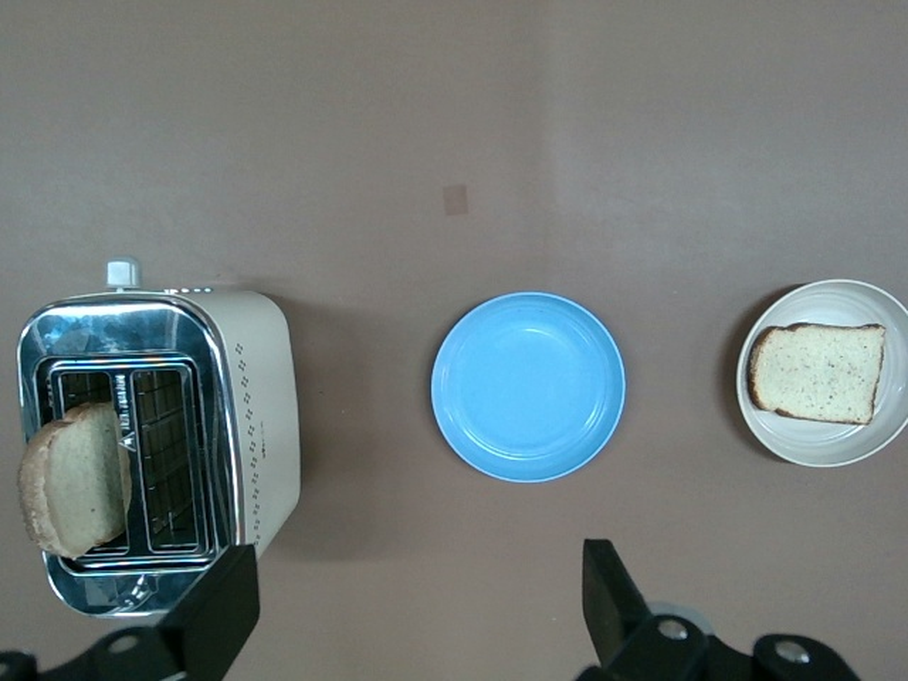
Q1. Should a person facing the camera turn left to look at the toaster?
A1. no

Q2. If someone accidentally deleted half the image and the toaster survived, which half went, right or left?
A2. right

